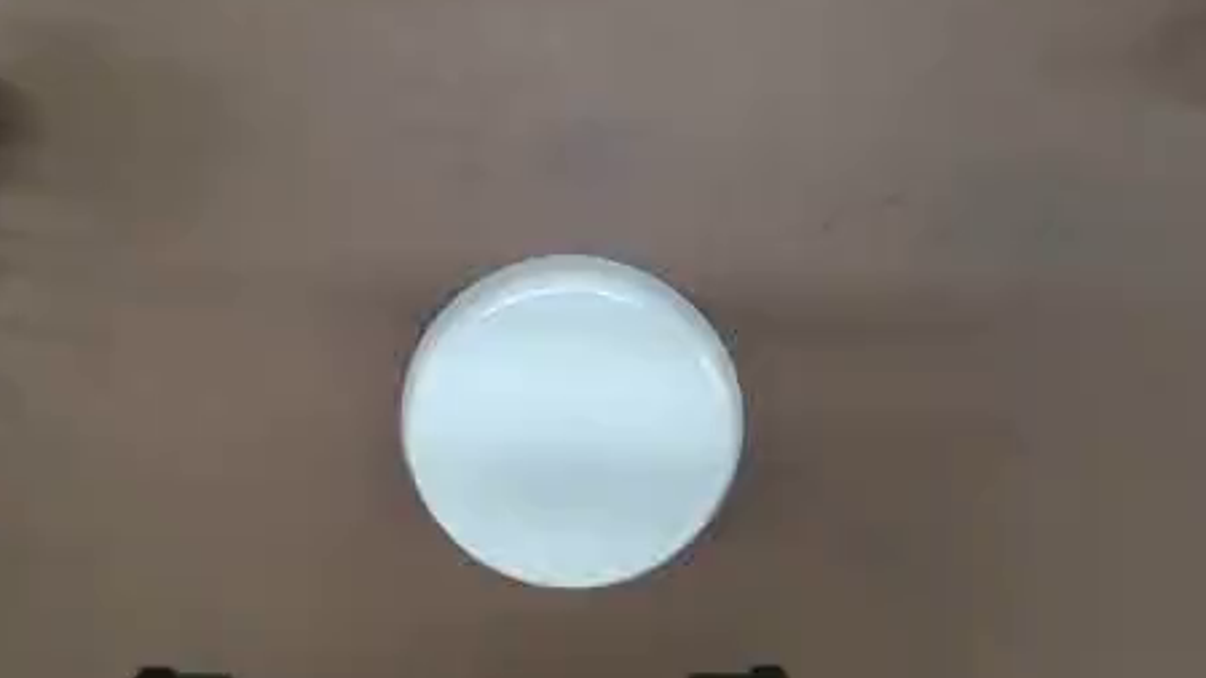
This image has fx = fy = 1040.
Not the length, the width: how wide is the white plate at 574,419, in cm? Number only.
17.6
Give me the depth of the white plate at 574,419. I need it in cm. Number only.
52.8
